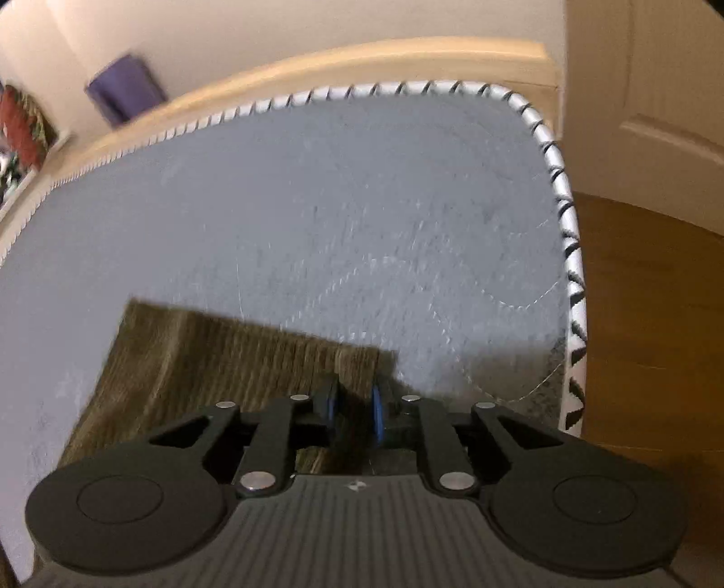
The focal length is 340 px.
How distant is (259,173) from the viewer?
29.0cm

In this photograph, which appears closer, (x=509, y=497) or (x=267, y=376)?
(x=509, y=497)

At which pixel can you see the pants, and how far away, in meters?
(217, 357), 0.169 meters

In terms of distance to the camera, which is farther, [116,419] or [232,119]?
[232,119]

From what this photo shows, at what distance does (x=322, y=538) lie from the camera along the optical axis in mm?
43

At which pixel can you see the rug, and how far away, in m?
(316, 203), 0.239 m

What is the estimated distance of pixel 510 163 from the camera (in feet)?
0.690

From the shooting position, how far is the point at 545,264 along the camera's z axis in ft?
0.535

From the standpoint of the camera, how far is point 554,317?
0.483 feet

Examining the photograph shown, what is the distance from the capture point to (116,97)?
26.64 inches

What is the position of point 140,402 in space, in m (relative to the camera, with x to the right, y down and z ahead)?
(-0.127, 0.057, 0.160)

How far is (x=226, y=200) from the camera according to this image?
28.2 centimetres

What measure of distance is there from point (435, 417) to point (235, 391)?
109 mm

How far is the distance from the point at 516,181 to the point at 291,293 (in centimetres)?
16.5

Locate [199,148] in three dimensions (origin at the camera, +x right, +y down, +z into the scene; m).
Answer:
(-0.217, -0.210, 0.386)

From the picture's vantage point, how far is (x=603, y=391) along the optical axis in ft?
2.171

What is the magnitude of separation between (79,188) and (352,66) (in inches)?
28.94

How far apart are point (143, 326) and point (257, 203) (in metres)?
0.134

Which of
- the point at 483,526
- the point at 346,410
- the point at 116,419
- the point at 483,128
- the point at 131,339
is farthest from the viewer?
the point at 483,128
